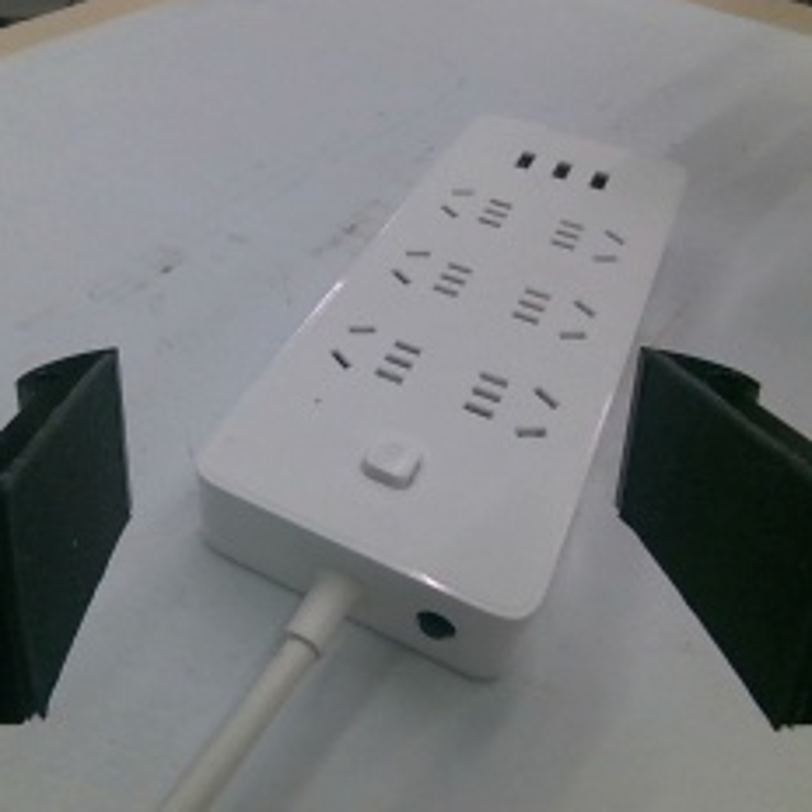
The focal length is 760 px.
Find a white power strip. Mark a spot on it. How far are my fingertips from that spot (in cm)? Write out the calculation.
Where the fingertips would meet: pixel (373, 442), depth ~ 11.4 cm
White power strip: pixel (397, 453), depth ~ 18.4 cm
Ahead = object depth - fingertip depth = 18.4 - 11.4 = 7.0 cm
Right of the fingertips ~ 1.2 cm
Down from the fingertips ~ 0.7 cm
Total distance = sqrt(ahead**2 + right**2 + down**2) = sqrt(7.0**2 + 1.2**2 + 0.7**2) = 7.1 cm
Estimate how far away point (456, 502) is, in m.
0.177
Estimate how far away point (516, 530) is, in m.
0.173
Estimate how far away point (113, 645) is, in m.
0.182
